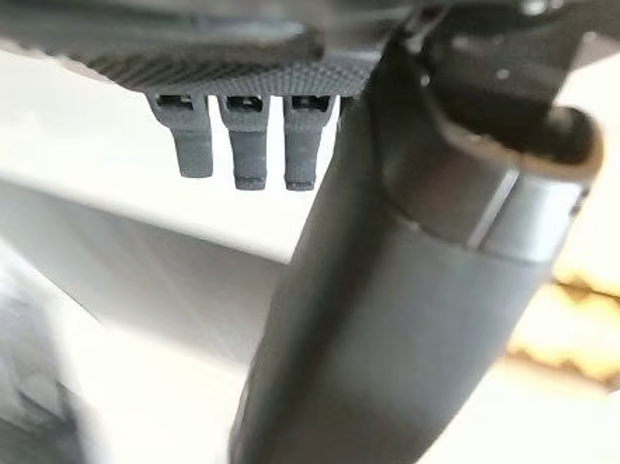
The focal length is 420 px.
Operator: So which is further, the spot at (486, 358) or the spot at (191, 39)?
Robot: the spot at (486, 358)
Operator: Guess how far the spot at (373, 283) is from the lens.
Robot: 0.071 m
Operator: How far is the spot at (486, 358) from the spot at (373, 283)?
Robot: 0.025 m
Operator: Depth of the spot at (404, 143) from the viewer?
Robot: 0.061 m
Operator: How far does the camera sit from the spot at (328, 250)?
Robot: 0.077 m
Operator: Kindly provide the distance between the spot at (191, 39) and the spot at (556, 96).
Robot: 0.055 m
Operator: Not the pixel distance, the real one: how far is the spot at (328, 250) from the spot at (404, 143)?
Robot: 0.025 m
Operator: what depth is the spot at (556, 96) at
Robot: 0.067 m
